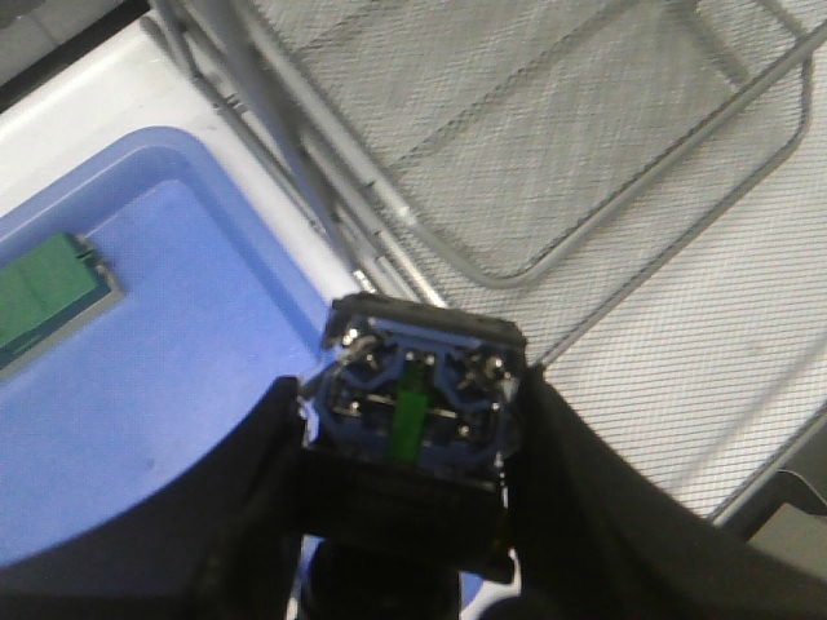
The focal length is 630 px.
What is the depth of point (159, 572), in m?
0.061
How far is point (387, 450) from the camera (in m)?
0.108
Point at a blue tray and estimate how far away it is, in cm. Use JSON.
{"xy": [116, 410], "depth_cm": 36.8}
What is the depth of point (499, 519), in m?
0.107
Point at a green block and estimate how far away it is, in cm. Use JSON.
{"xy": [56, 287], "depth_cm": 35.2}
